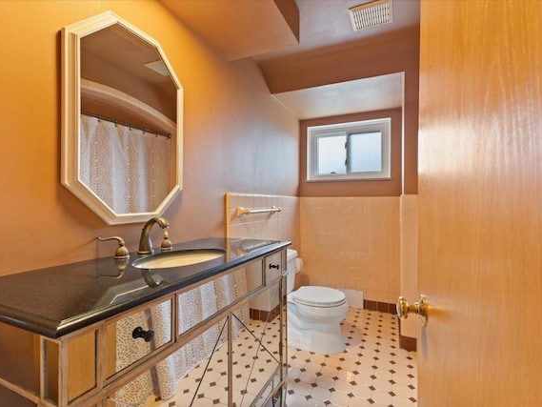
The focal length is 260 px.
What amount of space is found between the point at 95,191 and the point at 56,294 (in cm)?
47

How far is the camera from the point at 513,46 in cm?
26

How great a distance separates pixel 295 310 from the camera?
82.0 inches

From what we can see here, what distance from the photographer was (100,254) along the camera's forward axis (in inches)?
42.8

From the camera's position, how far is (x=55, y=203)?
3.12 ft

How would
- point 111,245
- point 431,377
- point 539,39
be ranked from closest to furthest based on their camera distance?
point 539,39
point 431,377
point 111,245

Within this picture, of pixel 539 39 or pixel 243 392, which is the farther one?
pixel 243 392

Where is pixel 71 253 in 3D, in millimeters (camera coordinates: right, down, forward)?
(-717, 179, 995)

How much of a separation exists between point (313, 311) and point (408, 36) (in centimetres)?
214

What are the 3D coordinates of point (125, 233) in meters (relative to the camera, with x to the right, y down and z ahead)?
(-0.63, 0.13, 1.19)

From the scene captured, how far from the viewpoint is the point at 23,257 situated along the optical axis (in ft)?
2.87

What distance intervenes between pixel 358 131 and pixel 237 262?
2.42 m

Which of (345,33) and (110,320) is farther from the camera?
(345,33)

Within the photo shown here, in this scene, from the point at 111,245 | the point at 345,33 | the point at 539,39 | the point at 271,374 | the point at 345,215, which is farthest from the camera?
the point at 345,215

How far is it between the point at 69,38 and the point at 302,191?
2.40m

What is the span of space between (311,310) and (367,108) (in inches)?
80.3

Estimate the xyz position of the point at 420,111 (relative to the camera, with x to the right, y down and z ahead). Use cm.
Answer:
(43, -27, 74)

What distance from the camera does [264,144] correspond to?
228cm

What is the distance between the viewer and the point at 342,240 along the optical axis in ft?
9.24

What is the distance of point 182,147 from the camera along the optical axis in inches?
56.9

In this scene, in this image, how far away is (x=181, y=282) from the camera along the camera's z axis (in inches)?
31.8

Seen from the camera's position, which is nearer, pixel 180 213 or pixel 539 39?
pixel 539 39

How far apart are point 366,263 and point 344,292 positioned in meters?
0.38
